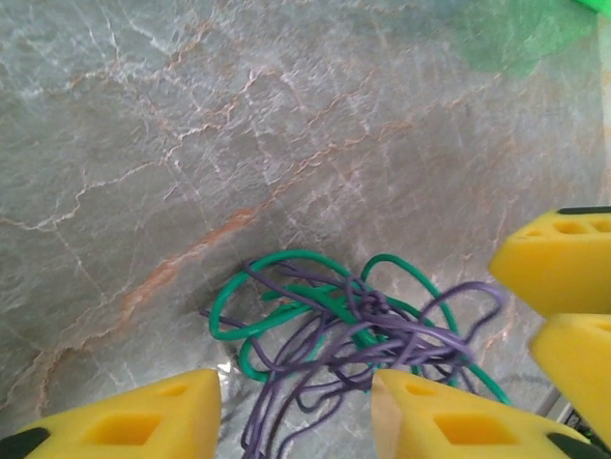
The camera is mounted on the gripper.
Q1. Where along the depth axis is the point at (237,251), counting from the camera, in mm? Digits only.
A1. 136

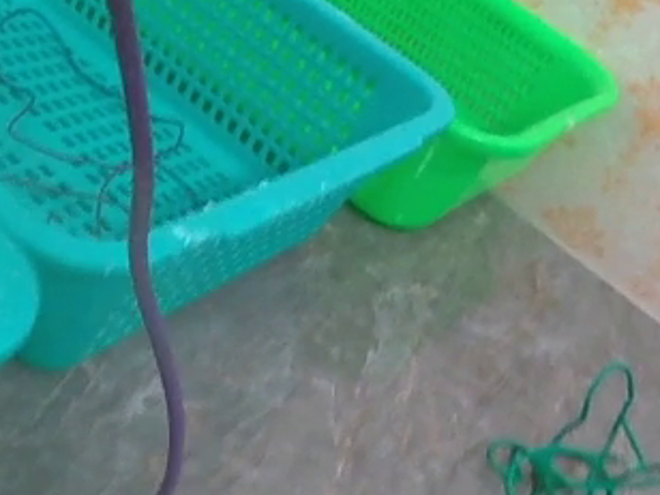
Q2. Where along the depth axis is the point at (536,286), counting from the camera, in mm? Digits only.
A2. 554

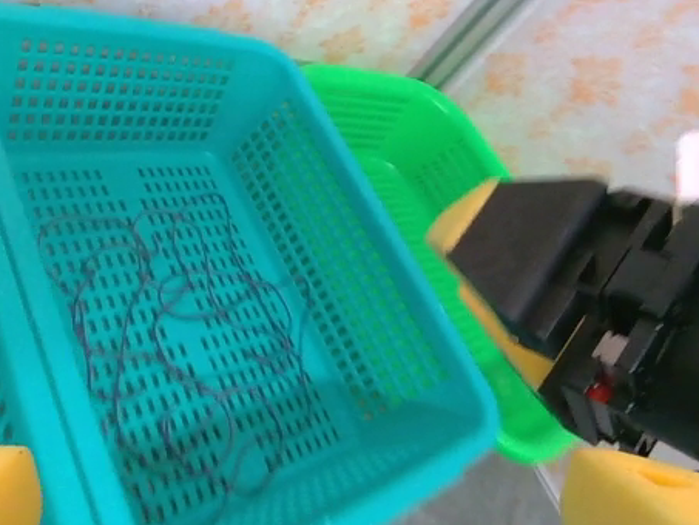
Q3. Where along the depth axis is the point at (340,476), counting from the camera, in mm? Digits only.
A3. 371

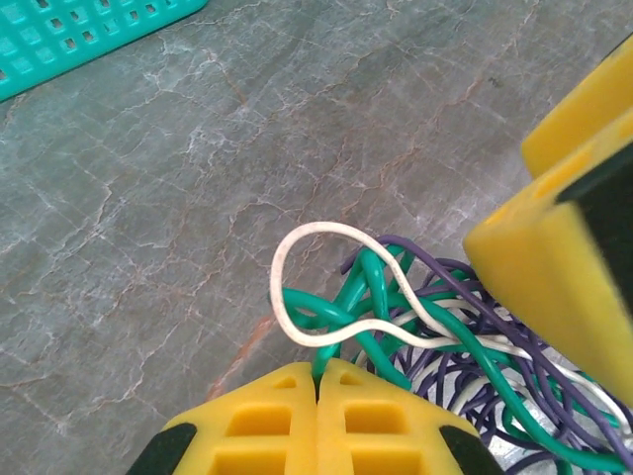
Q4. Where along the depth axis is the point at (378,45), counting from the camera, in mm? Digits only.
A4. 217

